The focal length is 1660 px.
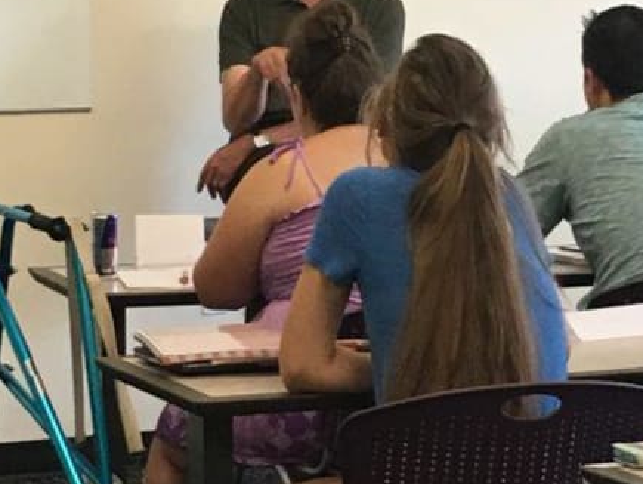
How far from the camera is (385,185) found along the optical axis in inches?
92.2

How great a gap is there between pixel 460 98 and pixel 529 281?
0.92ft

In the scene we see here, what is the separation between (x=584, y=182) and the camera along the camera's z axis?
338cm

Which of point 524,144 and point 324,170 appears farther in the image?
point 524,144

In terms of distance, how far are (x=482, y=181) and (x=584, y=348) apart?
1.81 ft

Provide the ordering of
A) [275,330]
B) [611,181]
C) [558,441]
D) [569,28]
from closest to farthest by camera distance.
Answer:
1. [558,441]
2. [275,330]
3. [611,181]
4. [569,28]

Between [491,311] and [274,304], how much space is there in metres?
0.72

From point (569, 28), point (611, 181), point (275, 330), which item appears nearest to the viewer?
point (275, 330)

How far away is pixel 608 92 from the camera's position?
137 inches

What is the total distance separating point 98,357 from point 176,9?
83.1 inches

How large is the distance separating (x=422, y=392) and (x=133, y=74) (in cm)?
264

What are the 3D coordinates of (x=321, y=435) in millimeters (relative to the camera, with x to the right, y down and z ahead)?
(0, 331, 2839)

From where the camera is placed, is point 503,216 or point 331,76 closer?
point 503,216

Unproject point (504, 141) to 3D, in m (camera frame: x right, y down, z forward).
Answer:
(0.27, -0.15, 2.43)

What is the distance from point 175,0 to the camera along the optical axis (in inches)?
187

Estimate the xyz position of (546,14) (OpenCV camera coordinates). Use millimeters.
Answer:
(701, -711, 5140)

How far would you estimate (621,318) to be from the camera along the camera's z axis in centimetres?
289

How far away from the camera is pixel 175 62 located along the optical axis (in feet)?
15.6

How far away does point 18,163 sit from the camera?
4641 mm

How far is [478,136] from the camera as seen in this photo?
7.73ft

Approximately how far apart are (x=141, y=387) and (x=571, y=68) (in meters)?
3.02

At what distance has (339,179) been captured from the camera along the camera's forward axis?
2.36 meters

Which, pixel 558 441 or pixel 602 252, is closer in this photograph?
pixel 558 441
